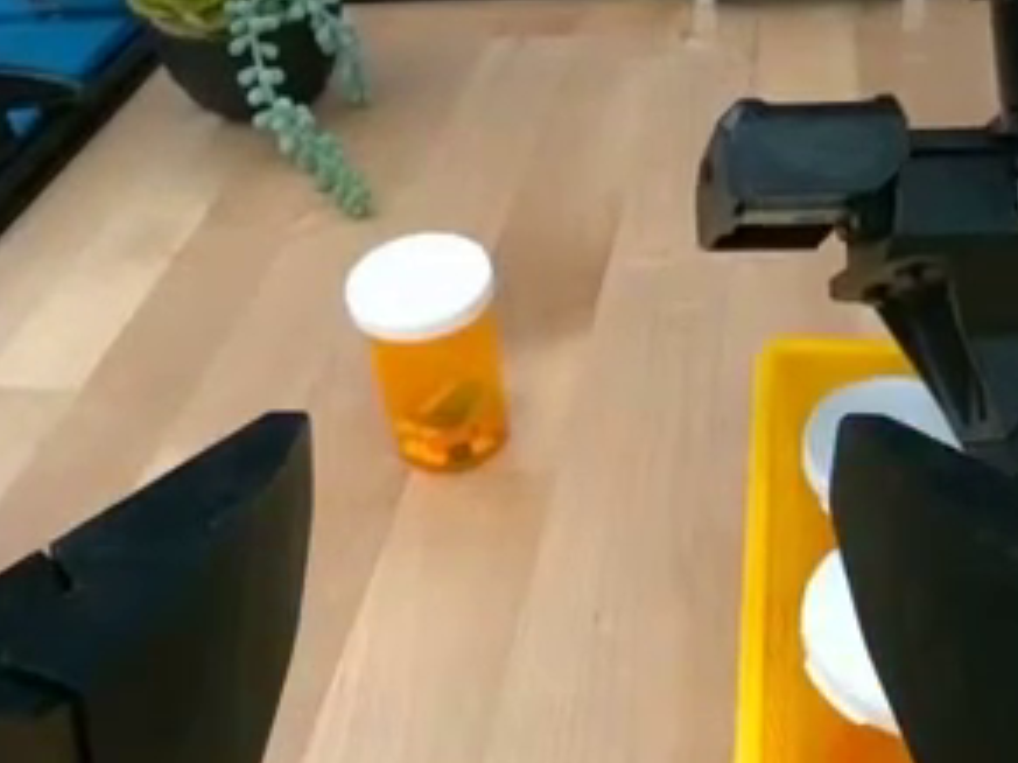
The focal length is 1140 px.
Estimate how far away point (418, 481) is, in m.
0.372
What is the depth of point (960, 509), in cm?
8.2
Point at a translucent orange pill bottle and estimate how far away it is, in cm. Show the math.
Position in the image: (421, 278)
Endpoints: (414, 235), (439, 468)
Span in the image = sqrt((439 - 414)^2 + (468 - 235)^2) = 234 px
Physical span: about 7.7 cm
Distance from the camera = focal length * physical span / span in the image = 1140 * 7.7 / 234 = 37.5 cm
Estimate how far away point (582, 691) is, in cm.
30.2
